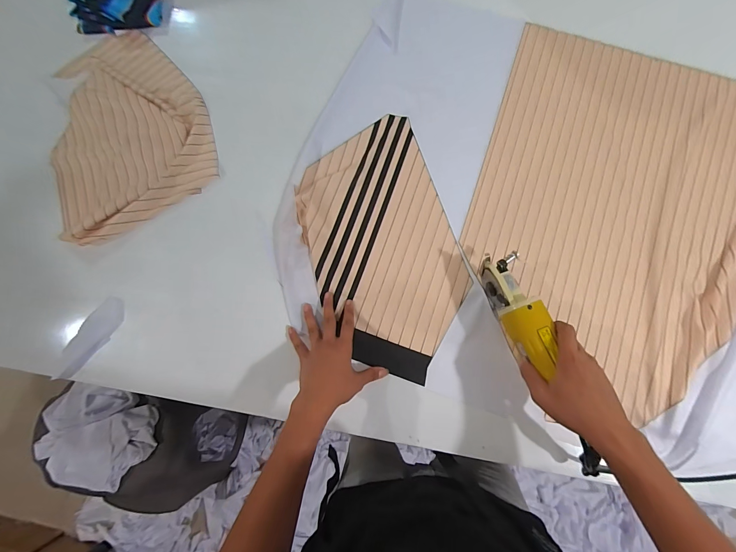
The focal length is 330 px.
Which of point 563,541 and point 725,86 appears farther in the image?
point 563,541

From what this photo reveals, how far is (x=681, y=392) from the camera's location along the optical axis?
1.648 feet

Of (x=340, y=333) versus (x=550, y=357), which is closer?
(x=550, y=357)

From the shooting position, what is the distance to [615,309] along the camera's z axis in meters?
0.53

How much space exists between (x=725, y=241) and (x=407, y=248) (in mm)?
530

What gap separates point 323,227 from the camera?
56.6 centimetres

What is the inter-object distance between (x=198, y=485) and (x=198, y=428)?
0.648ft

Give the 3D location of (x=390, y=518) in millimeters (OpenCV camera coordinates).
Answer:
(24, 261, 354)

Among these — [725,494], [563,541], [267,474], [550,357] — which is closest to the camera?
[267,474]

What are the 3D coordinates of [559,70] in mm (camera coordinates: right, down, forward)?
(361, -388, 621)

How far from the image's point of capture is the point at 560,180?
22.89 inches

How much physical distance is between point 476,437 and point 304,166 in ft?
1.73

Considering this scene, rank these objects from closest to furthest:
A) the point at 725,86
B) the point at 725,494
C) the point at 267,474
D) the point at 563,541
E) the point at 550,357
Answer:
1. the point at 267,474
2. the point at 550,357
3. the point at 725,494
4. the point at 725,86
5. the point at 563,541

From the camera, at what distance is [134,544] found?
1304 millimetres

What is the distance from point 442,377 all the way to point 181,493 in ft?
3.57

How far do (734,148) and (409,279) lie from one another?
0.62 m

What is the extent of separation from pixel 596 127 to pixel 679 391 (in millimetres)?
460

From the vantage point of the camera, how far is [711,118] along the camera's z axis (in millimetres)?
592

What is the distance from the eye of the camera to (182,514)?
4.224ft

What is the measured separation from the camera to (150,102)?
61.9 cm

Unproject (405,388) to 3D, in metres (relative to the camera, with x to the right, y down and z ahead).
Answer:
(0.060, 0.178, 0.519)

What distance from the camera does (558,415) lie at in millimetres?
397

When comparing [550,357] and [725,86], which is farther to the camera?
[725,86]
